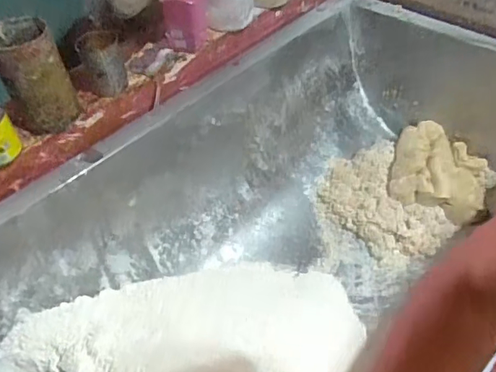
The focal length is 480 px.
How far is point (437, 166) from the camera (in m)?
1.110
